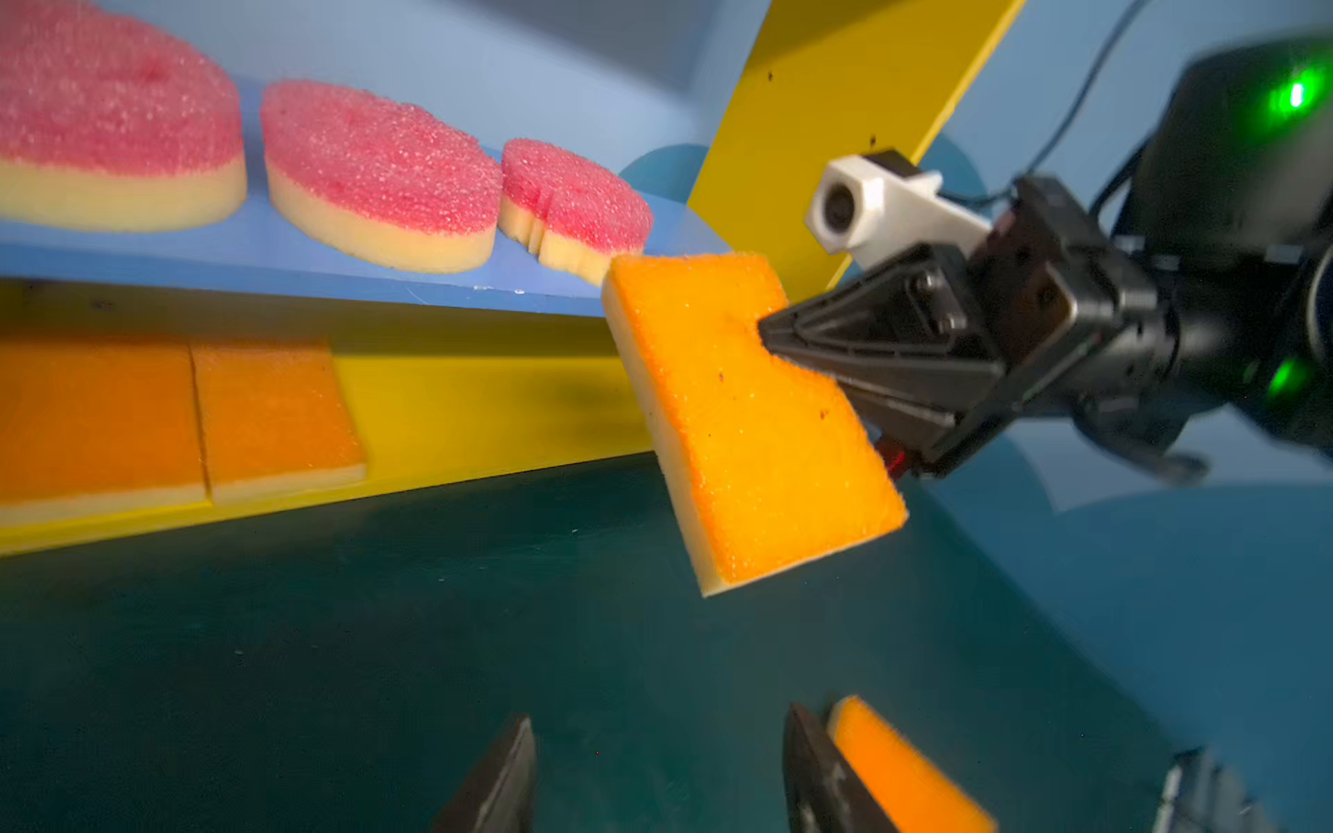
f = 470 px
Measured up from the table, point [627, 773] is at 0 in.
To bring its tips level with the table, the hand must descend 7 in.
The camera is 11 in above the table.
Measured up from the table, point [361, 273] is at 6 in.
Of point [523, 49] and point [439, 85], point [439, 85] is lower.
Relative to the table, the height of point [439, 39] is 7 in.
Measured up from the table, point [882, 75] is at 12 in.
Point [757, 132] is 9 in above the table.
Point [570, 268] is 6 in above the table.
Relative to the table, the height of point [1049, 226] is 11 in.
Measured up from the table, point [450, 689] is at 0 in.
